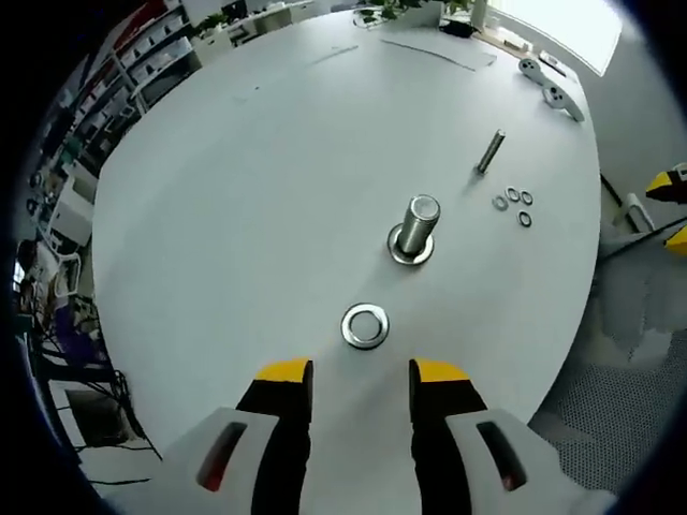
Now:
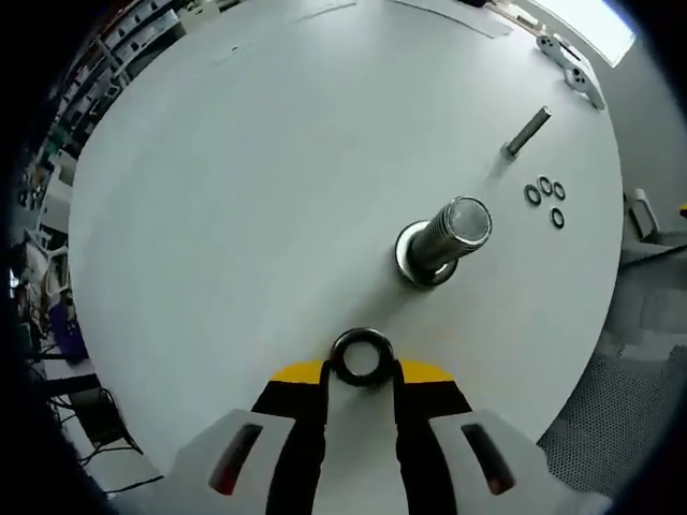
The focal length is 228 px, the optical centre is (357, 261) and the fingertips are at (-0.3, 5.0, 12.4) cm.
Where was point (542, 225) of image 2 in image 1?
[510, 226]
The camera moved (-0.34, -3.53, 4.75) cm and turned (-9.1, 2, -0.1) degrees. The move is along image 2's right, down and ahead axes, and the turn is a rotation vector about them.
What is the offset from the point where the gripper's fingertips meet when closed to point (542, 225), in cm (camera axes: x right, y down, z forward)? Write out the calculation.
Same point in image 1: (510, 226)
Lens distortion: too large to triangulate
Depth ≈ 13.5 cm
Right of the camera ≈ 14.8 cm
Down from the camera ≈ -2.8 cm
From the fingertips = (right, down, depth) - fingertips = (14.8, -2.8, 13.5) - (-0.3, 5.0, 12.4) = (15.1, -7.8, 1.1) cm
Between the fingers? no
